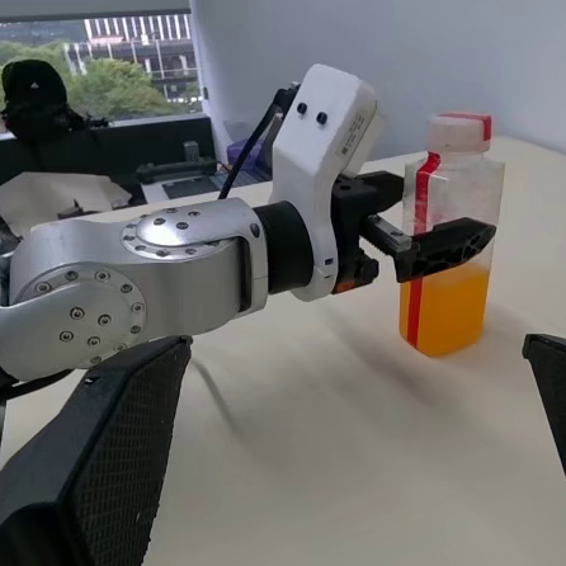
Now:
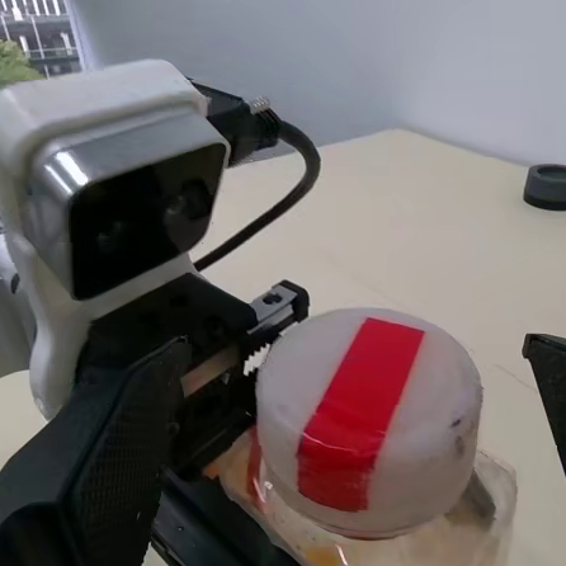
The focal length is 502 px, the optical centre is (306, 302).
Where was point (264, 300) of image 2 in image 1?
moved
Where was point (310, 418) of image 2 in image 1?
moved
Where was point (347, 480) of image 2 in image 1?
moved
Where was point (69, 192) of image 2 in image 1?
moved
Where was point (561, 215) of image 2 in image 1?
out of view
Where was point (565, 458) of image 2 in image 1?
on the gripper
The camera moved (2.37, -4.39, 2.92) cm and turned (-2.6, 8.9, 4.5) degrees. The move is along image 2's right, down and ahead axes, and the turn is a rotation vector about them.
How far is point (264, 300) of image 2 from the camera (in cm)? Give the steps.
Same point in image 1: it moved, so can't triangulate
Depth ≈ 16.1 cm
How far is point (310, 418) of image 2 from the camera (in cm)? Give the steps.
Same point in image 1: it moved, so can't triangulate
Depth ≈ 9.0 cm
